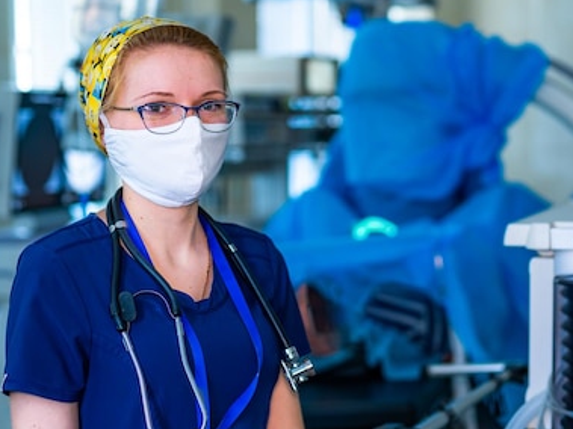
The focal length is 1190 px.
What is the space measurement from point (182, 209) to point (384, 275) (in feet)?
3.63

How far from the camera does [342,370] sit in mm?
2499

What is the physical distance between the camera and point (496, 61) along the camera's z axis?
2682 millimetres

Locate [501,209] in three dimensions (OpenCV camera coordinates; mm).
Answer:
(458, -11, 2512)

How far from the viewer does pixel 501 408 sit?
1.85 metres

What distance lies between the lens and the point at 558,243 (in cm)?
134

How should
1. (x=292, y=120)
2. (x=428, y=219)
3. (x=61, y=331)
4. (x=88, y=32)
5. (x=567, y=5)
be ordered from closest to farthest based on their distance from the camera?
(x=61, y=331)
(x=428, y=219)
(x=88, y=32)
(x=292, y=120)
(x=567, y=5)

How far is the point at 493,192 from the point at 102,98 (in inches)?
57.6

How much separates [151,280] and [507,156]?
5.26 m

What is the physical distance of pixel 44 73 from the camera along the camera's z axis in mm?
4308

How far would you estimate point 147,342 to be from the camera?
1.21 m

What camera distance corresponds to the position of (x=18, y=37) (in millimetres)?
4093

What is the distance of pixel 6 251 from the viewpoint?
3091 millimetres

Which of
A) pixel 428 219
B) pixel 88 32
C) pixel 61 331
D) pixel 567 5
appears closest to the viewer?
pixel 61 331

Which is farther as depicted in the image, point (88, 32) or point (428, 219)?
point (88, 32)

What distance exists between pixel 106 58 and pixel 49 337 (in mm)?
291

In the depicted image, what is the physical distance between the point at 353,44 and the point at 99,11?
793 mm

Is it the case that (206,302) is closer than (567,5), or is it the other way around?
(206,302)

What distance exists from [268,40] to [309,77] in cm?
166

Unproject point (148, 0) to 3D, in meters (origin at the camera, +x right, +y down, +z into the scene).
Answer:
(-0.39, -0.61, 3.44)

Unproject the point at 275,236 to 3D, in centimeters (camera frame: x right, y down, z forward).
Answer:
(-2, 5, 279)

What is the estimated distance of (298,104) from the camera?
424cm

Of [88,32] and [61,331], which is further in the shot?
[88,32]
